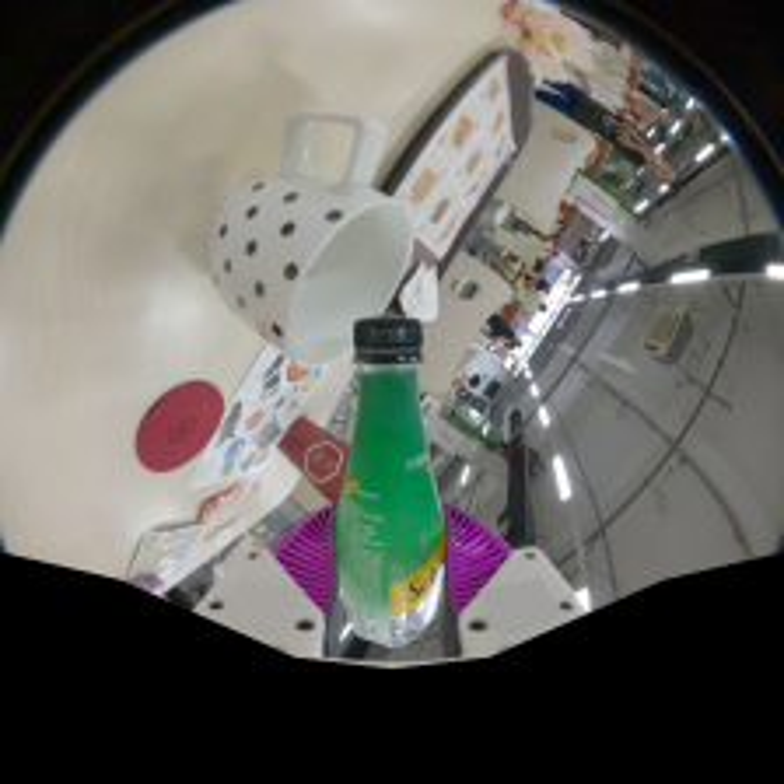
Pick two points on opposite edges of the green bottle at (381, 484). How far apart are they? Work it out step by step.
Actual size ≈ 3.3 cm
Opposite edges: (344, 484), (435, 484)
Size in pixels = 435 - 344 = 91 px
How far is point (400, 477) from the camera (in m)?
0.100
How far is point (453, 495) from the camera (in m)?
7.756
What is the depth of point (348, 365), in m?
0.474
